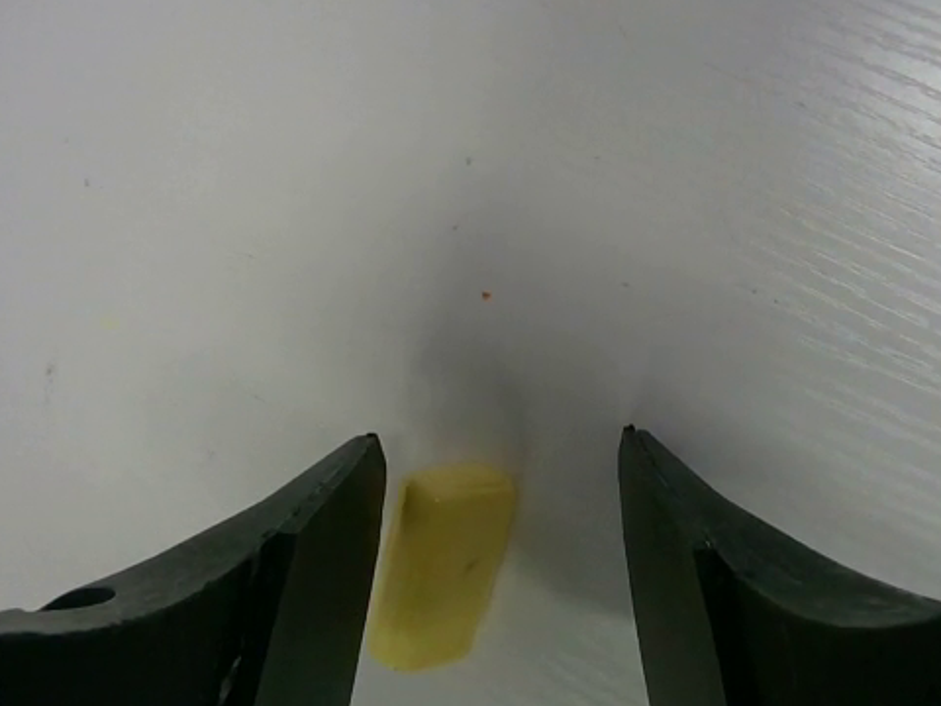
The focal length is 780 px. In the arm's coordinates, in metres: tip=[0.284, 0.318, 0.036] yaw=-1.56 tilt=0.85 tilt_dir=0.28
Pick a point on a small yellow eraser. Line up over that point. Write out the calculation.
Small yellow eraser: at (442, 565)
Going straight down, the gripper lands at: (515, 442)
Gap right in the image ≈ -0.010 m
Gap up in the image ≈ -0.022 m
Image right, in the arm's axes = (cos(yaw), sin(yaw)) = (cos(-1.56), sin(-1.56)) = (0.011, -1.000)
Image up, in the arm's axes = (-sin(yaw), cos(yaw)) = (1.000, 0.011)
Move = gap right × image right + gap up × image up = -0.010 × (0.011, -1.000) + (-0.022) × (1.000, 0.011) = (-0.022, 0.010) m
Target = tip + move = (0.284, 0.318) + (-0.022, 0.010) = (0.262, 0.328) m
Length of the move = √((-0.022)² + 0.010²) = 0.024 m
Already lined up (within 0.02 m)? 0.024 ≥ 0.02, so no
